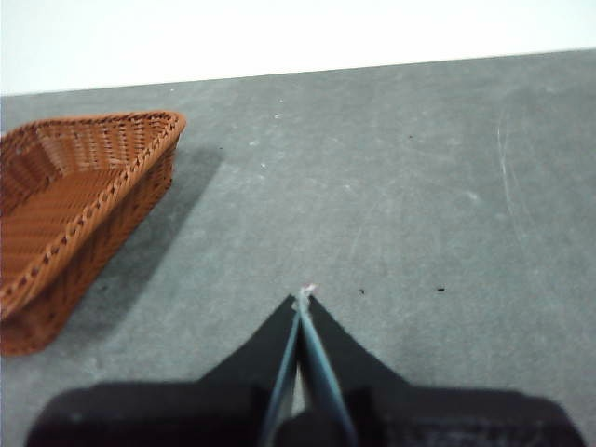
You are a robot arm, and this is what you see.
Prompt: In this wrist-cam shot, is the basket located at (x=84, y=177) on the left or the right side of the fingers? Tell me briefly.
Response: Left!

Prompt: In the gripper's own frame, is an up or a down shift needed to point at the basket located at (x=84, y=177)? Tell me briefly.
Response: The gripper should go down.

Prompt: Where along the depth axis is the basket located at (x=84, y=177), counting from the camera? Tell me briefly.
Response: Approximately 474 mm.

